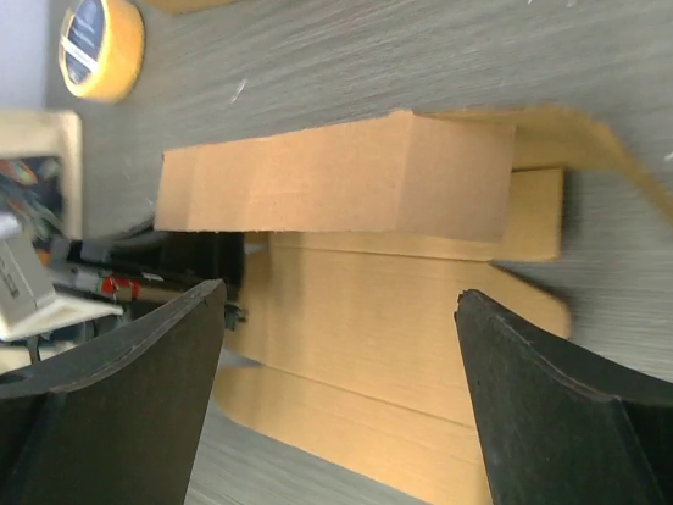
Q1. If the gripper closed right now aiming at the tape roll, on which side of the tape roll, from the camera's view, would the gripper close, left or right?
A1. Right.

Q2. In the camera view, which side of the tape roll, left or right, faces toward the gripper?
A2. Right.

